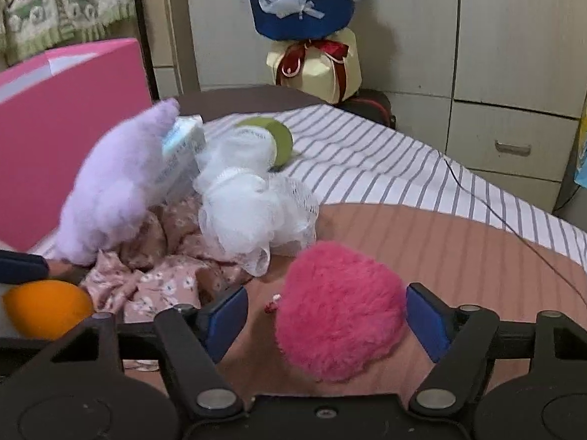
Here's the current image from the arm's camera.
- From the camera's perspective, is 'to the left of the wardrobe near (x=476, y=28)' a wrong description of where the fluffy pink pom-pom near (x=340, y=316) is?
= no
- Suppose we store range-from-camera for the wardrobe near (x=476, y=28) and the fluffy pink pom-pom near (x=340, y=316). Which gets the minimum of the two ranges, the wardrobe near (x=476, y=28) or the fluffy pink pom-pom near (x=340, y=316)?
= the fluffy pink pom-pom
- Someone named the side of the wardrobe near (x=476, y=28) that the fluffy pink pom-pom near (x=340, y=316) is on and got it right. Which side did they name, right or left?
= left
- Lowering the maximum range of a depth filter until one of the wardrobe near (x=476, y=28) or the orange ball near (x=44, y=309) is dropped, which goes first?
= the wardrobe
